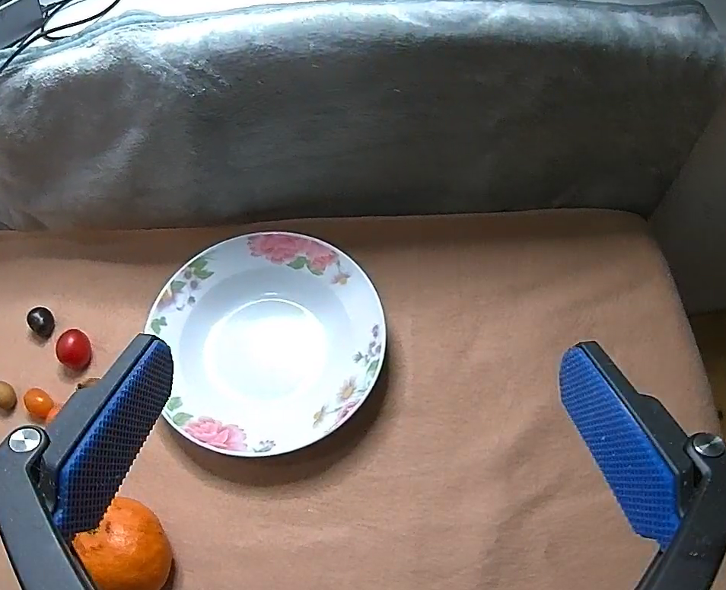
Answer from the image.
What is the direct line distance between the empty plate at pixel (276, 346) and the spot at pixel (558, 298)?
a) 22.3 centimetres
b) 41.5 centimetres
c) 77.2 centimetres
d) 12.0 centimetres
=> a)
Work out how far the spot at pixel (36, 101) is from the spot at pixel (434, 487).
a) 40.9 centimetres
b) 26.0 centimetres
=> a)
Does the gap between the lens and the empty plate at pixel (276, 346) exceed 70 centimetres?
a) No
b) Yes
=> a)
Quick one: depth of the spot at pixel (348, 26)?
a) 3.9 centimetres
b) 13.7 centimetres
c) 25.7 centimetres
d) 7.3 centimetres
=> c)
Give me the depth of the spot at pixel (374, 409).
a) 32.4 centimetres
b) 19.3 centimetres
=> a)
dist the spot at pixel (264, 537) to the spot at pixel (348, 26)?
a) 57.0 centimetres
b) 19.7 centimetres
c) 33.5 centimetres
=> c)
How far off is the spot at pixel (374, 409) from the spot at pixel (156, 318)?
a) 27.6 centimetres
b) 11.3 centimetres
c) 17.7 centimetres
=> c)
